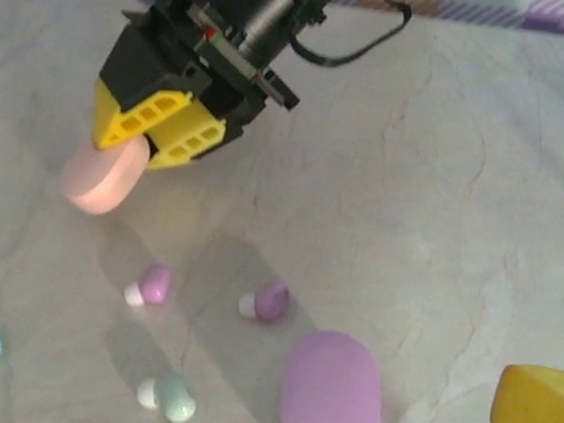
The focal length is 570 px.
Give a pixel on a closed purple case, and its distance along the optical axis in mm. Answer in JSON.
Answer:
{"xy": [330, 405], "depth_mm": 235}

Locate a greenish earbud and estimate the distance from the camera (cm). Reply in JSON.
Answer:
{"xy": [173, 397], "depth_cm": 24.4}

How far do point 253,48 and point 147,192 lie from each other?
122 mm

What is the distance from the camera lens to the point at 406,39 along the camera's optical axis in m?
0.523

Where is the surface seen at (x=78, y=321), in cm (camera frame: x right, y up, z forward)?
(-10.4, -5.7, 28.3)

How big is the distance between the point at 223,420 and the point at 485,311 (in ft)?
0.476

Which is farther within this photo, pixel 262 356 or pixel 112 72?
pixel 112 72

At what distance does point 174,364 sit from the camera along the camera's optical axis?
0.885ft

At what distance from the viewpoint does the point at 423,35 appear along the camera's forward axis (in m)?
0.531

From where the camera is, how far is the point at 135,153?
1.049 feet

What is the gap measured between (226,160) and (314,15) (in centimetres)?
12.2

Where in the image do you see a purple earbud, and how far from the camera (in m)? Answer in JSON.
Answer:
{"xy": [268, 299], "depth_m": 0.284}

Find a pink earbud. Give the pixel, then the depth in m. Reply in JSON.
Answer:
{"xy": [153, 287], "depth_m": 0.287}

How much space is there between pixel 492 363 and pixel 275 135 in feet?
0.678

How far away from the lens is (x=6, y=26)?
52.6 centimetres

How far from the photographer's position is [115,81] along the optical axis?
0.976 feet

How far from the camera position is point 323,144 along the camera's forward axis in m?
0.402

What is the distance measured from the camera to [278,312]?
0.942 ft

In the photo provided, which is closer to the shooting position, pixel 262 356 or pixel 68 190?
pixel 262 356

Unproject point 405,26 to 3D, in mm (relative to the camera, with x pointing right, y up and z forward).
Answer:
(116, 176, 543)

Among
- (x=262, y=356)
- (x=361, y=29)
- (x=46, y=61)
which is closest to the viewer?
(x=262, y=356)
